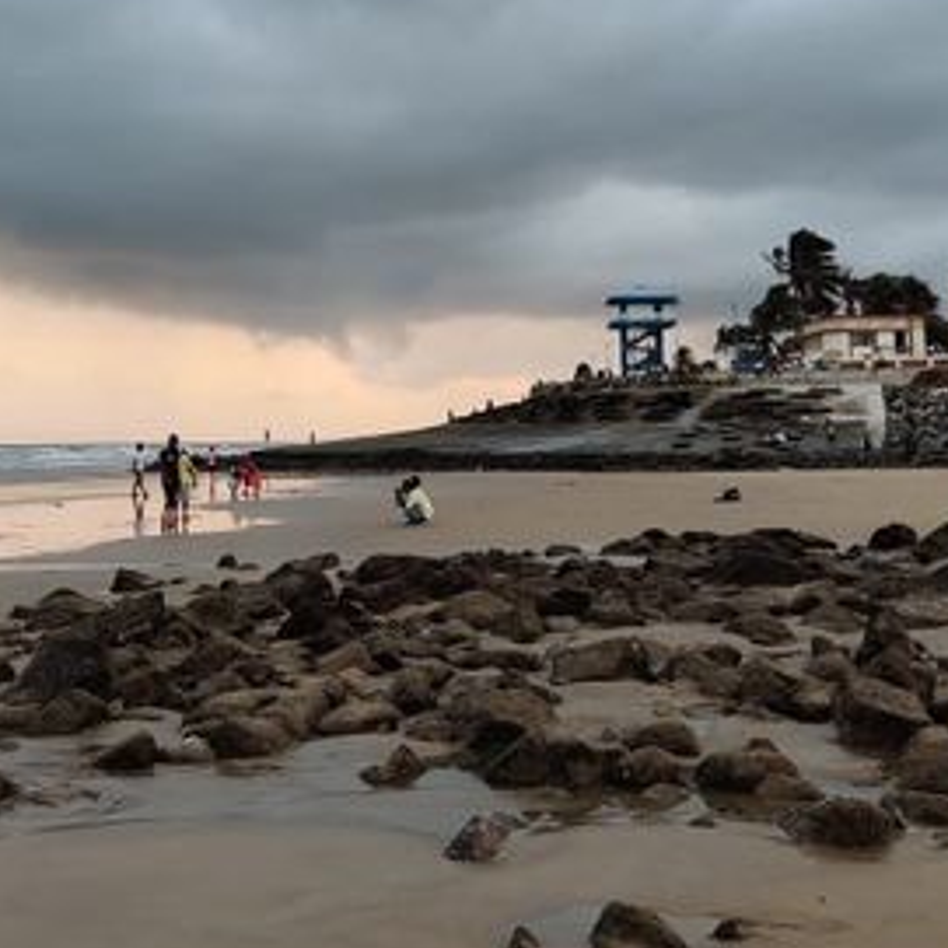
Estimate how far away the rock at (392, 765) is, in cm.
850.8
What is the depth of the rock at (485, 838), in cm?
688.7
